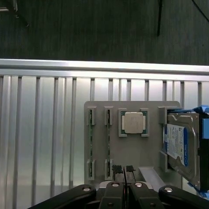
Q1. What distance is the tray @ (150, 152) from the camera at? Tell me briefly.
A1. About 14.2 inches from the camera.

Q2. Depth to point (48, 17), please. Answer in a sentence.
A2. It's 50.3 inches away.

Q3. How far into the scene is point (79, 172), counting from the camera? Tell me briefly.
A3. Approximately 14.5 inches.

